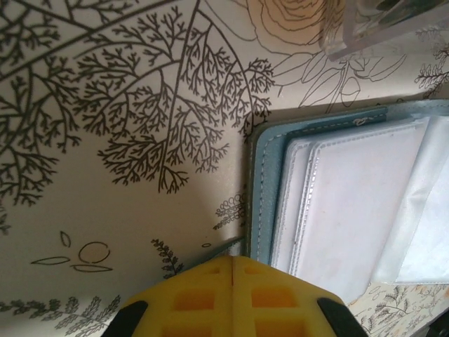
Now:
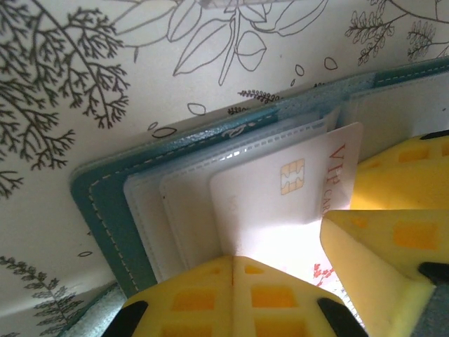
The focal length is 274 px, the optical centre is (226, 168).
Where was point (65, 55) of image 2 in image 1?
[240, 89]
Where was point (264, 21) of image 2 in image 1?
[363, 70]
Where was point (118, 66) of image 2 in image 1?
[268, 99]
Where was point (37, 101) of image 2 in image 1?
[215, 121]
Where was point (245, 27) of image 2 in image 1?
[350, 74]
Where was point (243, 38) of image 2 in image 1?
[347, 82]
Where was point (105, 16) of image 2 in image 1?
[269, 64]
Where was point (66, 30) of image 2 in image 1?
[245, 73]
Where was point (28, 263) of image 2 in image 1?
[170, 247]
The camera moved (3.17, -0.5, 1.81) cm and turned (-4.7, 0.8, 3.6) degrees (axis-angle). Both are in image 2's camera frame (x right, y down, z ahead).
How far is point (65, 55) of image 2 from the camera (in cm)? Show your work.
In image 1: (240, 89)
Lens distortion: small
With the camera's turn undone = (240, 89) rotated by (4.7, -0.8, -3.6) degrees = (231, 63)
Parallax in x = 231 - 65 = 166 px
Pixels from centre = 231 - 226 = 5 px
Depth = (focal length * move right - pixels from centre * move ahead) / parallax = (274 * 3.17 - 5 * 1.81) / 166 = (868.58 - 9.05) / 166 = 859.53 / 166 = 5.2 cm
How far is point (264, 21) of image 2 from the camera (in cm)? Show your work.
In image 1: (363, 70)
Lens distortion: small
With the camera's turn undone = (363, 70) rotated by (4.7, -0.8, -3.6) degrees = (356, 36)
Parallax in x = 356 - 264 = 92 px
Pixels from centre = 356 - 226 = 130 px
Depth = (focal length * move right - pixels from centre * move ahead) / parallax = (274 * 3.17 - 130 * 1.81) / 92 = (868.58 - 235.3) / 92 = 633.28 / 92 = 6.9 cm
